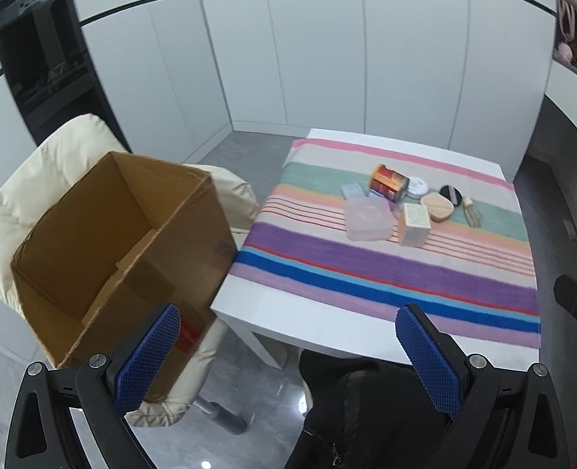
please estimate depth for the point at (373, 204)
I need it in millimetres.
439

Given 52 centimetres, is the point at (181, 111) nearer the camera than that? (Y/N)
N.

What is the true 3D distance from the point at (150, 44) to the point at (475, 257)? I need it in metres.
1.456

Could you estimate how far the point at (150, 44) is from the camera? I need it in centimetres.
87.3

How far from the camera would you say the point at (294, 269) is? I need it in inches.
16.0

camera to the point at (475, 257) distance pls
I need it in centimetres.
37.1

